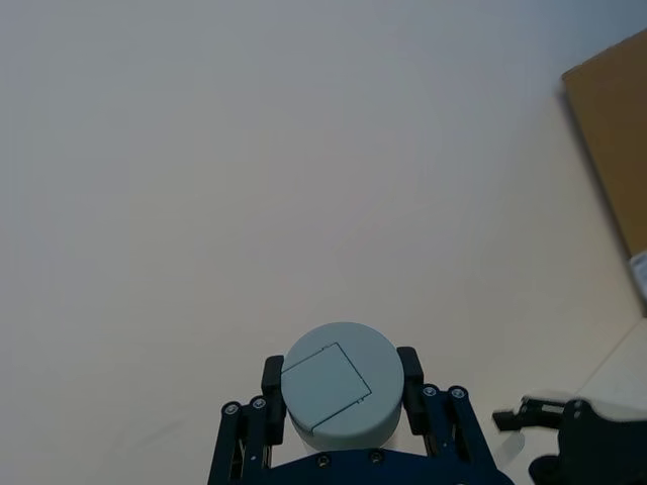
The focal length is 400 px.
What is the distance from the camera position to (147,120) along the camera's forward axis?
17.54 inches

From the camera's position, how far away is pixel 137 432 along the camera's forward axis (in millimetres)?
405

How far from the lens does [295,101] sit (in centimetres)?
52.5

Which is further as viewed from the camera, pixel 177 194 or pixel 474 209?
pixel 474 209

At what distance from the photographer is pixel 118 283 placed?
41.6 centimetres

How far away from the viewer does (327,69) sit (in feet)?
1.803

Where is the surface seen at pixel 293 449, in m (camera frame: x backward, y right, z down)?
(-0.474, -0.038, 0.254)

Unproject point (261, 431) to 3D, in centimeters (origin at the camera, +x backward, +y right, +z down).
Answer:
(-15.8, -2.5, 7.8)

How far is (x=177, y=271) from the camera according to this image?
1.449 ft

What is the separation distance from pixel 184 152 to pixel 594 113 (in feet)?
2.399

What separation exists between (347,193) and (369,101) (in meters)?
0.144

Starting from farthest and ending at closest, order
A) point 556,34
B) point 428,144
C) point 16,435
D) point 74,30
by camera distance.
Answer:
point 556,34
point 428,144
point 74,30
point 16,435

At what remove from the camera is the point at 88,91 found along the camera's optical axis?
1.390 feet

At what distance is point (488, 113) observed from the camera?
679mm

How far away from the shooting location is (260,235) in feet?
1.595

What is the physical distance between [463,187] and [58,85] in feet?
1.816

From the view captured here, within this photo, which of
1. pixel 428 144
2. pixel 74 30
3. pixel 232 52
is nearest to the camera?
pixel 74 30

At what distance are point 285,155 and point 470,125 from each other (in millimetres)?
335

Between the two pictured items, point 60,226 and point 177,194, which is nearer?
point 60,226

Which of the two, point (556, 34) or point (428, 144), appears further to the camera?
point (556, 34)

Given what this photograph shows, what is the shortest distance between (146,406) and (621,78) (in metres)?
0.871

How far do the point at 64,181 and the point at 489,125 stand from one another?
2.057 feet

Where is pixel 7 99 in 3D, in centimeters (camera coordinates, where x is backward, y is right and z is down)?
(-39.3, -31.7, -13.7)
